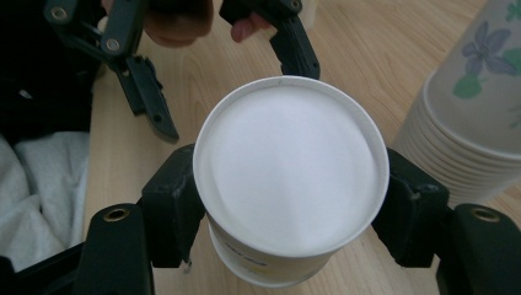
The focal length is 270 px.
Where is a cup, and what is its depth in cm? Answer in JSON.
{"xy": [291, 178], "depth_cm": 7.8}
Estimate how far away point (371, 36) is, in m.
0.328
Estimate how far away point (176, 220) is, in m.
0.070
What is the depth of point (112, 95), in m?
0.331
